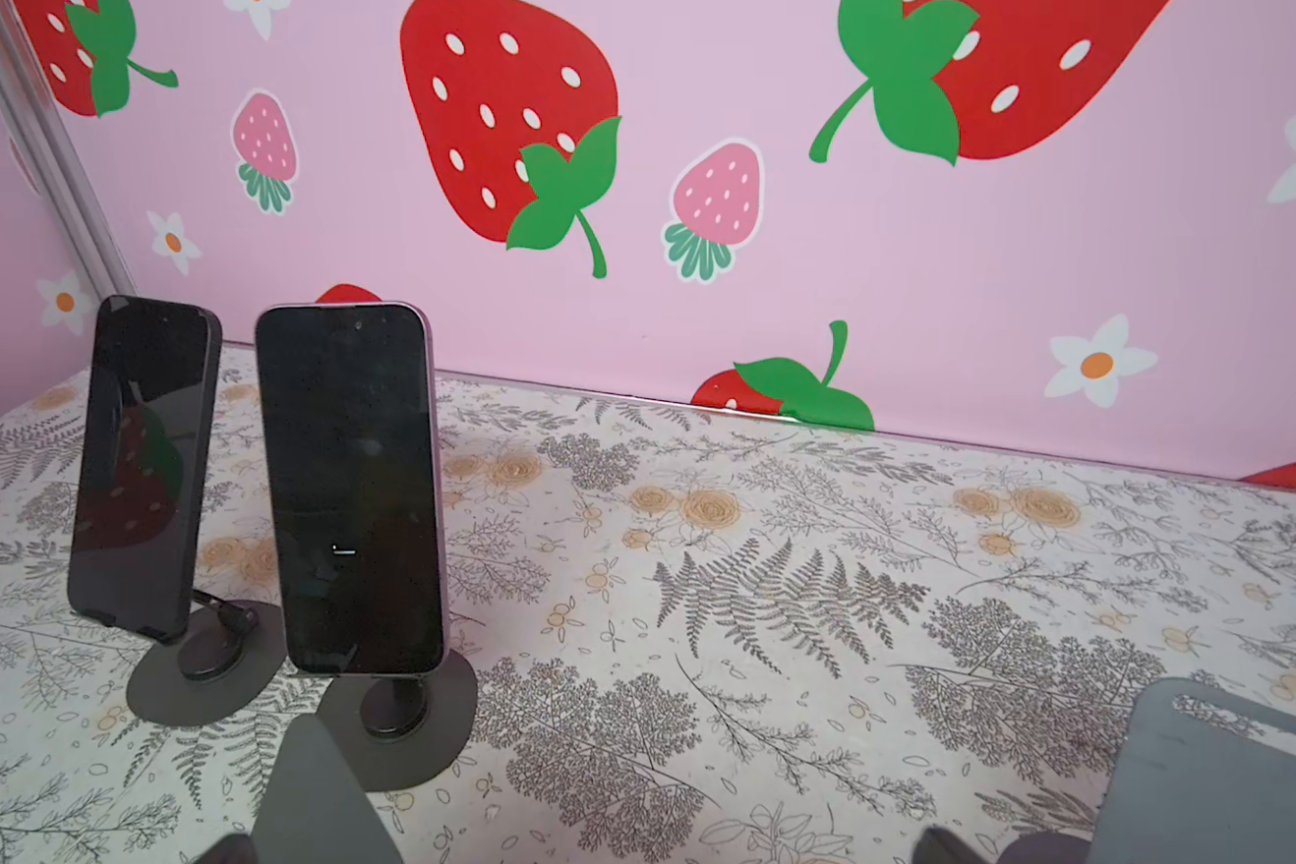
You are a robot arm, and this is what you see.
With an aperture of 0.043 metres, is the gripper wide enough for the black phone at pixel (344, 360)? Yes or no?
No
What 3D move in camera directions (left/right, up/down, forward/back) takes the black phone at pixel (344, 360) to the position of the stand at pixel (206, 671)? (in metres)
Left by 0.109 metres; down by 0.141 metres; forward by 0.093 metres
